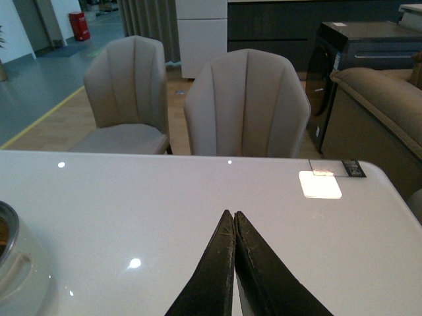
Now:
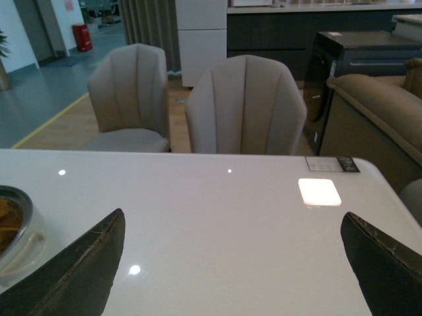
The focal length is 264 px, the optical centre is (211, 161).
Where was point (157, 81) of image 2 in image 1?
[155, 76]
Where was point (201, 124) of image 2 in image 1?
[200, 122]
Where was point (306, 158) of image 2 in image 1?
[310, 161]
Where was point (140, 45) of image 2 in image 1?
[137, 37]
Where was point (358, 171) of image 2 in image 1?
[364, 176]
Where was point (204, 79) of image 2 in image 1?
[203, 75]
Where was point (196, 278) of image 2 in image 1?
hidden
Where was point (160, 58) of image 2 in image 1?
[158, 51]
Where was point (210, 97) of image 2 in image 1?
[210, 94]
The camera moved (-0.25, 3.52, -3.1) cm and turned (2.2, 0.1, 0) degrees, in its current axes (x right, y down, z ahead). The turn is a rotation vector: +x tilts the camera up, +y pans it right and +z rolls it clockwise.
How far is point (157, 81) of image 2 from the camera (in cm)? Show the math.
Same point in image 1: (155, 76)
Lens distortion: small
With the camera's turn undone = (155, 76) rotated by (-2.2, -0.1, 0) degrees = (155, 87)
Parallax in y = 87 - 81 = 6 px, too small to triangulate
Estimated depth: about 130.7 cm
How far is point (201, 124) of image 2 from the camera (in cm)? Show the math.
Same point in image 1: (200, 122)
Lens distortion: small
With the camera's turn undone = (200, 122) rotated by (-2.2, -0.1, 0) degrees = (200, 132)
Parallax in y = 132 - 124 = 8 px, too small to triangulate
Estimated depth: about 102.0 cm
